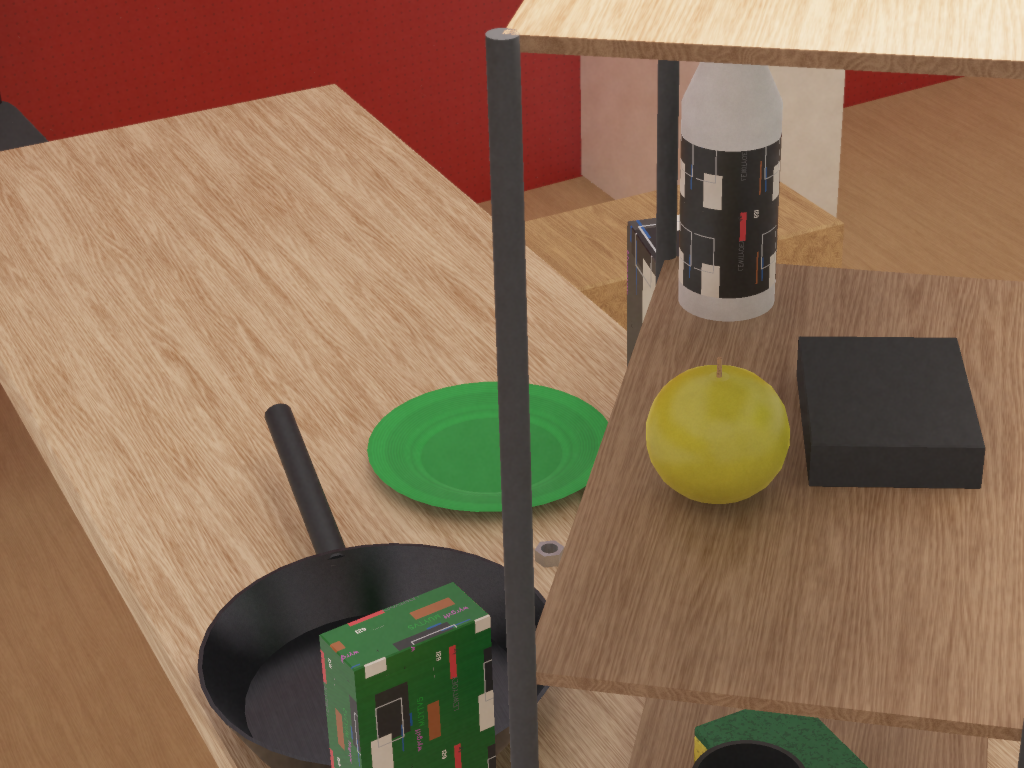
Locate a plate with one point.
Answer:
(463, 446)

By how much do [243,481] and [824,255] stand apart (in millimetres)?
1370

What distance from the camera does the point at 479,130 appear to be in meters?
3.90

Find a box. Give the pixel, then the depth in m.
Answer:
(888, 413), 1.018 m

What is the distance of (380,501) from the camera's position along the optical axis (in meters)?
1.56

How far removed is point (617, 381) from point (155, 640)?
48.1 centimetres

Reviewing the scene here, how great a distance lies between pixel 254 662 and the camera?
1.37 meters

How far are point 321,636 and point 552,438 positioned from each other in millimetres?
536

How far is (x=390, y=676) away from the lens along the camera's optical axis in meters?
1.10

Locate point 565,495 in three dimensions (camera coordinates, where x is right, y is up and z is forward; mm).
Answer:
(41, -85, 1531)

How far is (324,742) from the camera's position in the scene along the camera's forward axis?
130.4 cm

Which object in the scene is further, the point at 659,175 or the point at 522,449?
the point at 659,175

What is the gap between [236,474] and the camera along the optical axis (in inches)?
62.85

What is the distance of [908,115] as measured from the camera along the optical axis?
4.30 m

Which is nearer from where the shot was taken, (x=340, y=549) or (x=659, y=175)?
(x=659, y=175)

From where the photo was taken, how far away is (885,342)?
1.08 meters

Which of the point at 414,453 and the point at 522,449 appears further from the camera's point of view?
the point at 414,453

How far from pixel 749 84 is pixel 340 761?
1.462ft

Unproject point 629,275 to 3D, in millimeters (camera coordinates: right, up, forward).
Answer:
(94, 87, 1603)
